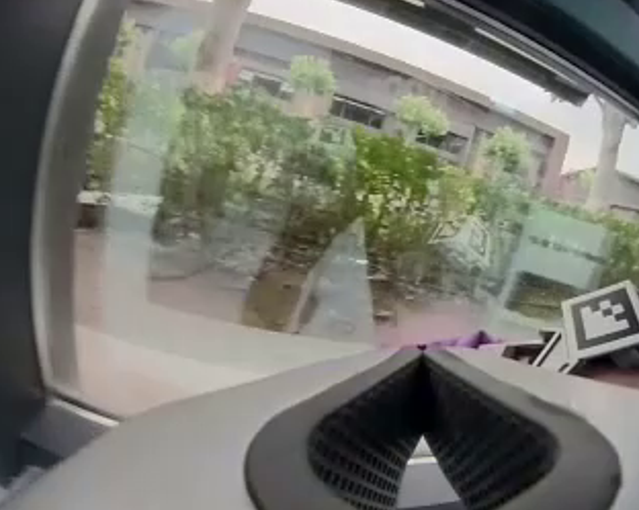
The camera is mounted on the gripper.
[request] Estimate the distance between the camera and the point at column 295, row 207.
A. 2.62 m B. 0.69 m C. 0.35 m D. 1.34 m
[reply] C.
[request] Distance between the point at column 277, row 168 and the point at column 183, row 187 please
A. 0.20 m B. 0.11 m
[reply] B.
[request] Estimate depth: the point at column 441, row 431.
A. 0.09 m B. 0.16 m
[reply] A.
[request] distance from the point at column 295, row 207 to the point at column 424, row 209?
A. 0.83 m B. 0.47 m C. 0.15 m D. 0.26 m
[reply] C.
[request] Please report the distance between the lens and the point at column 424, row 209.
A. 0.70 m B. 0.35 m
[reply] B.
